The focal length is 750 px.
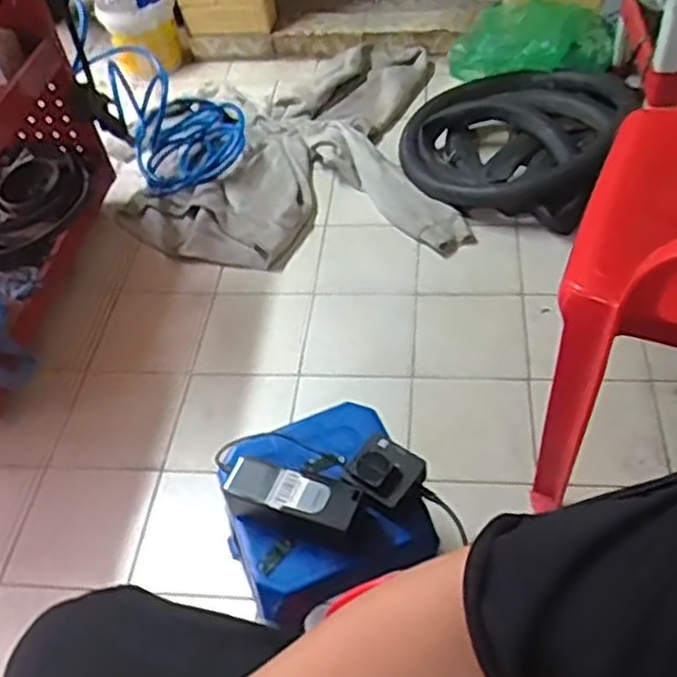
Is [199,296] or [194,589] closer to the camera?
[194,589]

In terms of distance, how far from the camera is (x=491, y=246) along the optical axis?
1.57 metres

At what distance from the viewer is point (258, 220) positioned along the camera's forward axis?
1603 millimetres

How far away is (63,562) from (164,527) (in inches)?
6.32

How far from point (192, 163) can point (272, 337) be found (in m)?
0.60

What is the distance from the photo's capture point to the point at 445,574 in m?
0.41

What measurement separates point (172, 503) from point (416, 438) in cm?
41.5

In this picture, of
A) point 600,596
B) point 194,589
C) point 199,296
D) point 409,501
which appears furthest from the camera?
point 199,296

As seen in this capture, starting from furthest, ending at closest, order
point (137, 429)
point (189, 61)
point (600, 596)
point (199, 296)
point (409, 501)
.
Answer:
point (189, 61) > point (199, 296) > point (137, 429) > point (409, 501) > point (600, 596)

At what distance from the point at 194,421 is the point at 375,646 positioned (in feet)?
3.16

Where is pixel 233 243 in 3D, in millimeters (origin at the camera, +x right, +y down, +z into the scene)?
(-226, -205, 1616)

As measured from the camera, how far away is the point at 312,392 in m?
1.36

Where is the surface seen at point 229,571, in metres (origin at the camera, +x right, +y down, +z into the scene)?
(-0.161, 0.344, 1.128)

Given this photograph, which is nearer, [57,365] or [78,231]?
[57,365]

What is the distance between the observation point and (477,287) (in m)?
1.50

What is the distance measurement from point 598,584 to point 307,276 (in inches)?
49.29

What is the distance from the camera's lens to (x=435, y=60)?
2.14 meters

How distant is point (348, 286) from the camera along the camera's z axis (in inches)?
60.84

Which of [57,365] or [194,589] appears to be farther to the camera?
[57,365]

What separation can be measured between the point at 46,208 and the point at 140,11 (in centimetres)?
82.7

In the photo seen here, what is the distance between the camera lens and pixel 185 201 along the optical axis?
1.72 meters

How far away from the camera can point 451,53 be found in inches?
76.48

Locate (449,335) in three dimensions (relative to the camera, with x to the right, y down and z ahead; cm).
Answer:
(21.2, -0.6, 142.8)
